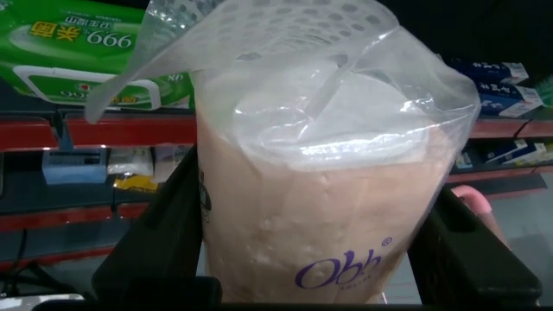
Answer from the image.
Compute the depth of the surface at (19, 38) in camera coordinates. 24.1 centimetres
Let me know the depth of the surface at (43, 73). 25.8 centimetres
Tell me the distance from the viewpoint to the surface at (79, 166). 64.9 centimetres
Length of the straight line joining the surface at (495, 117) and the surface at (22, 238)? 131.7 centimetres
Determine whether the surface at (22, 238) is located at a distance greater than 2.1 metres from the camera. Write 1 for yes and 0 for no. 0
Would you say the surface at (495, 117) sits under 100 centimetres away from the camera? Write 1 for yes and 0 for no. 1
